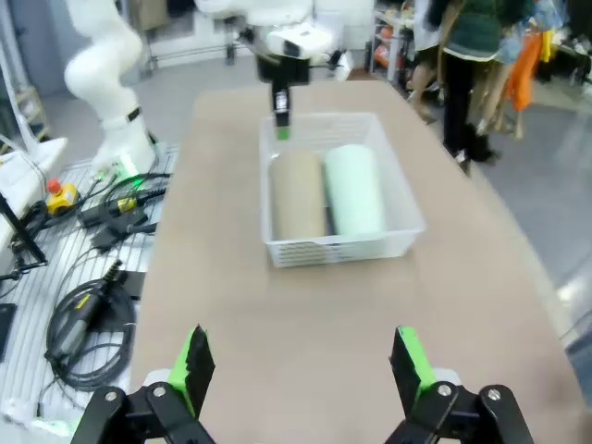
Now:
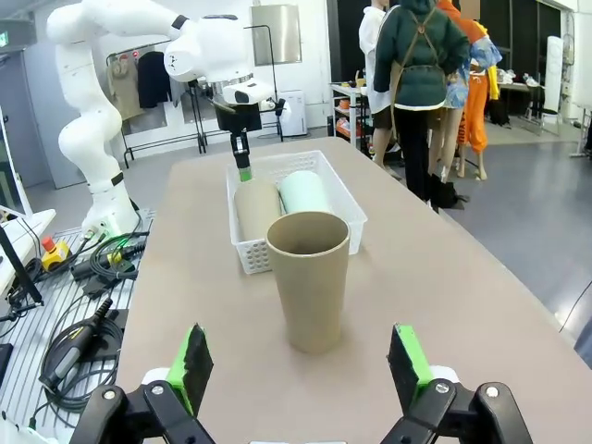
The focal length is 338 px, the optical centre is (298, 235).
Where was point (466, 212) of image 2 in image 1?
[497, 169]
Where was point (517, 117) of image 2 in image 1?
[559, 79]
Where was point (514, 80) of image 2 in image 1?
[563, 41]
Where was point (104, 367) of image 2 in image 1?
[112, 340]
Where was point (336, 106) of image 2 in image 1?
[376, 34]
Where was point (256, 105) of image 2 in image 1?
[307, 60]
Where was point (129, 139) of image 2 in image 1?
[155, 48]
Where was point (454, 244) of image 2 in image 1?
[505, 259]
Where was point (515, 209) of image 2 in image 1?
[547, 178]
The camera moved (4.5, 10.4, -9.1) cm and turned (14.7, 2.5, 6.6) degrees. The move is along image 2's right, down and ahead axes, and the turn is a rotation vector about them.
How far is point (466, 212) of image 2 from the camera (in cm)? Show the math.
Match in image 1: (497, 169)
Lens distortion: too large to triangulate
Depth ≈ 223.6 cm
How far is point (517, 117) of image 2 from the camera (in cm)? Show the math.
Match in image 1: (559, 79)
Lens distortion: too large to triangulate
Depth ≈ 462.8 cm
